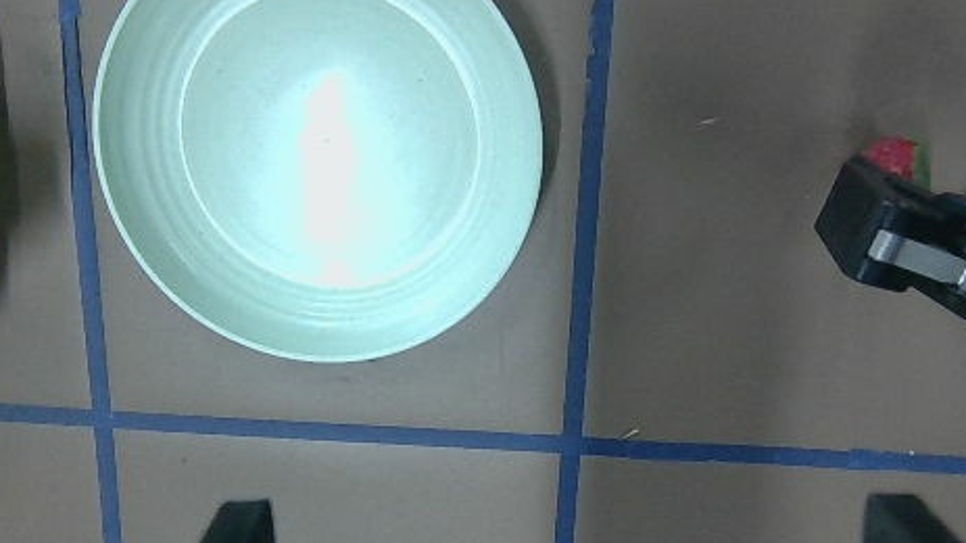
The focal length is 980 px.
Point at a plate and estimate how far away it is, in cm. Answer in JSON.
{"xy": [320, 147], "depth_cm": 44.2}
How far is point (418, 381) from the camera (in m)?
0.48
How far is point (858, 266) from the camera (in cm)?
31.1
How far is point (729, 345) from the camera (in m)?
0.47
